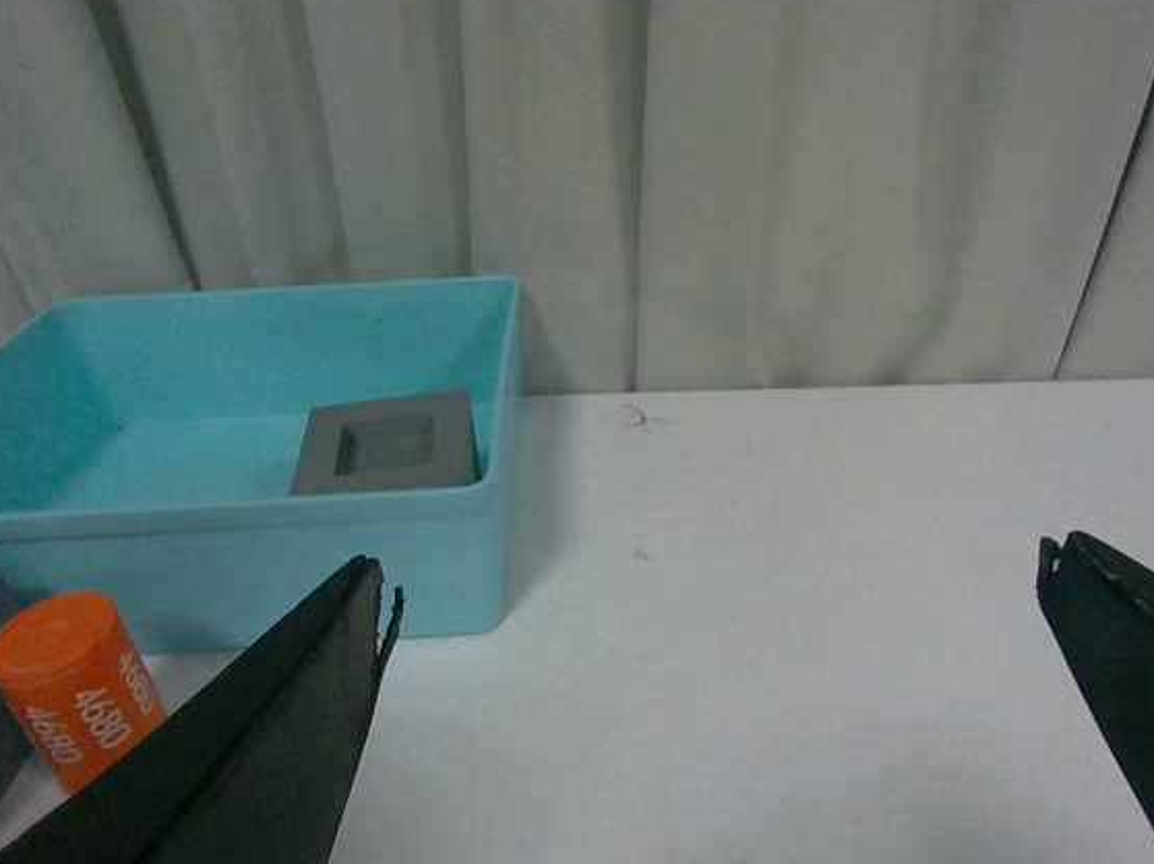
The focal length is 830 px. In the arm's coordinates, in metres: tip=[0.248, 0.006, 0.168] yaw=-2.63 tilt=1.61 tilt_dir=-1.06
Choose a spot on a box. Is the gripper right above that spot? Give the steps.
Box: at (222, 542)
Spot straight below the gripper: below the picture
Gap right in the picture ≈ -0.193 m
Gap up in the picture ≈ 0.220 m
Picture right, in the arm's axes = (cos(yaw), sin(yaw)) = (cos(-2.63), sin(-2.63)) = (-0.872, -0.490)
Picture up, in the arm's axes = (-sin(yaw), cos(yaw)) = (0.490, -0.872)
Move = gap right * picture right + gap up * picture up = -0.193 * (-0.872, -0.490) + 0.220 * (0.490, -0.872) = (0.276, -0.097) m
Goal = tip + move = (0.248, 0.006) + (0.276, -0.097) = (0.524, -0.091) m
Length of the move = sqrt(0.276^2 + (-0.097)^2) = 0.293 m
Lined up (within 0.02 m)? 0.293 >= 0.02, so no
